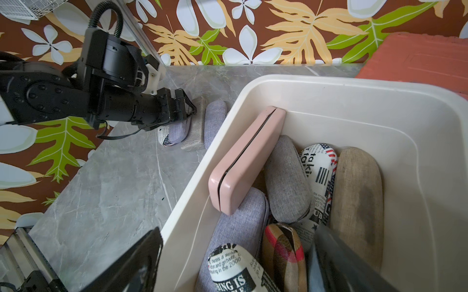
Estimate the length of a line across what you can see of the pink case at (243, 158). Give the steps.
True span ≈ 16.1 cm
Opposite edges: (214, 207), (274, 107)
Apparent span = √((274 − 214)² + (207 − 107)²) = 117 px
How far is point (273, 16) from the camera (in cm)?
45.1
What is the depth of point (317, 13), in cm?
40.5
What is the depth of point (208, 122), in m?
0.435
